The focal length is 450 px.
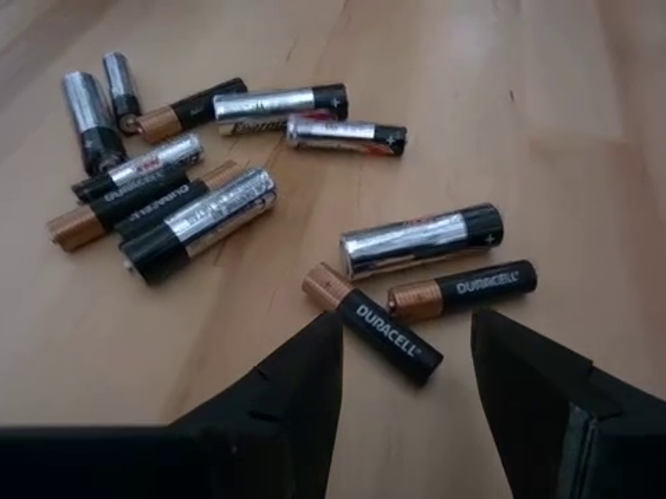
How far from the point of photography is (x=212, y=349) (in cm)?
12.2

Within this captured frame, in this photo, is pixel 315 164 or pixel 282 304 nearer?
pixel 282 304

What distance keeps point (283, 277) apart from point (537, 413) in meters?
0.082

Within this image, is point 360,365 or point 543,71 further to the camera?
point 543,71

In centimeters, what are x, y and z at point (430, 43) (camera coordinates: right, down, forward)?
(4.7, -9.9, 21.3)

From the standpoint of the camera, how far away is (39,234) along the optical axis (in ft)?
0.474

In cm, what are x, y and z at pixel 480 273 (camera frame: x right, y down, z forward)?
(4.2, 0.7, 12.6)

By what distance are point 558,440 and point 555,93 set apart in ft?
0.565

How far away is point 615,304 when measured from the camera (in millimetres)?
129

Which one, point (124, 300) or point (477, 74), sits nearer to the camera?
point (124, 300)

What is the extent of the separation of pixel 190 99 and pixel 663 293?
0.176 meters

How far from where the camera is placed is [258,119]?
0.168 m

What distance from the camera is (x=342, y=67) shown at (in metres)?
0.201

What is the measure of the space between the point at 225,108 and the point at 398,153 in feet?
0.213

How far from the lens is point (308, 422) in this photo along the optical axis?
7.1cm

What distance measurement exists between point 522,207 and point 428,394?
76 millimetres

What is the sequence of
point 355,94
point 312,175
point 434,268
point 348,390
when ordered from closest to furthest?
point 348,390, point 434,268, point 312,175, point 355,94

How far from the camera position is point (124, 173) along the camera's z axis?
0.149 m

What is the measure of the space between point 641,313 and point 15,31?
0.920 ft

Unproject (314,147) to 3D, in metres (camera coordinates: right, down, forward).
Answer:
(-0.007, -0.038, 0.169)

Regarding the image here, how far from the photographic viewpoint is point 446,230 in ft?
0.433

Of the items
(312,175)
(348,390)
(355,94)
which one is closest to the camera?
(348,390)

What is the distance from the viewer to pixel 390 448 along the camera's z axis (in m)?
0.106
